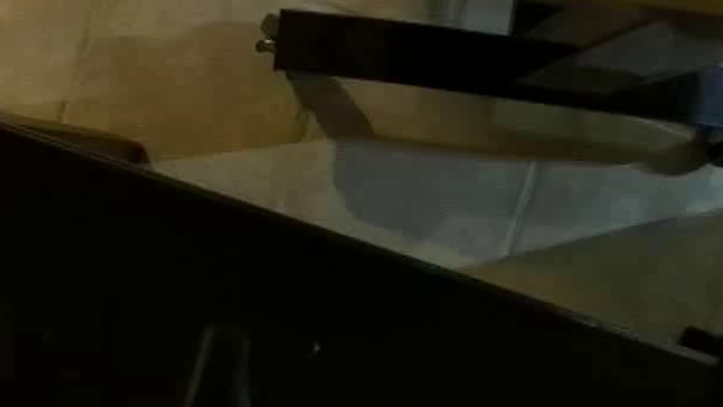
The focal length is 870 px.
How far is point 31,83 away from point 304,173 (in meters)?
0.39

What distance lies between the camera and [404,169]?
45.61 inches

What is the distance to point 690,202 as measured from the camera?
46.10 inches

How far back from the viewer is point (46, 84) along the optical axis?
3.802 ft

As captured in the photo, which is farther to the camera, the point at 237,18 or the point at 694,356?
the point at 237,18

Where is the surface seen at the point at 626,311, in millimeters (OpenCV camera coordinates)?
(352, 146, 1171)

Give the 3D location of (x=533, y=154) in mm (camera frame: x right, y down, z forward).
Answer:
(223, -63, 1161)

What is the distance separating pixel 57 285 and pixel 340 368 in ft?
0.47

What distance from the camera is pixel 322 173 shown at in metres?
1.16

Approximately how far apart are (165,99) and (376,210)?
0.32 metres

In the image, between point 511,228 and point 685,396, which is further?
point 511,228

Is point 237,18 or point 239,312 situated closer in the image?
point 239,312

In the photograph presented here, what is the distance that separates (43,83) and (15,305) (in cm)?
82.0

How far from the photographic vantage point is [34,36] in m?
1.16

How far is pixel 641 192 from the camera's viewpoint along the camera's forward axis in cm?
116.7

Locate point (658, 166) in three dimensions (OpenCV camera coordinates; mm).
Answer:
(387, -47, 1168)

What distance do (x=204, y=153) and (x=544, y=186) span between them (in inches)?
17.84

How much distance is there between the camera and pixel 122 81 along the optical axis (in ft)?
3.80

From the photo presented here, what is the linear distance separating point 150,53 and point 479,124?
0.45m

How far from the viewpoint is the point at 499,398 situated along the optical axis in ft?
1.40

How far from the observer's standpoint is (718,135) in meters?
1.16
